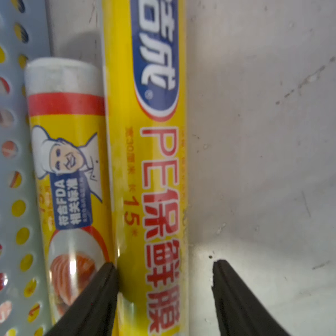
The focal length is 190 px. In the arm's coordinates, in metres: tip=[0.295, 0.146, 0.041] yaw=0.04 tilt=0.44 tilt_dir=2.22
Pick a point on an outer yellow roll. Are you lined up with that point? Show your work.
Outer yellow roll: at (152, 146)
Spot straight below the gripper: (165, 272)
Offset right in the image ≈ -0.003 m
Offset up in the image ≈ 0.059 m
Image right, in the arm's axes = (cos(yaw), sin(yaw)) = (cos(0.04), sin(0.04)) = (0.999, 0.040)
Image up, in the arm's axes = (-sin(yaw), cos(yaw)) = (-0.040, 0.999)
Move = offset right · image right + offset up · image up = -0.003 · (0.999, 0.040) + 0.059 · (-0.040, 0.999) = (-0.005, 0.059) m
Target = tip + move = (0.295, 0.146) + (-0.005, 0.059) = (0.290, 0.205) m
Length of the move = √((-0.005)² + 0.059²) = 0.059 m
Lined up (within 0.02 m)? 0.059 ≥ 0.02, so no
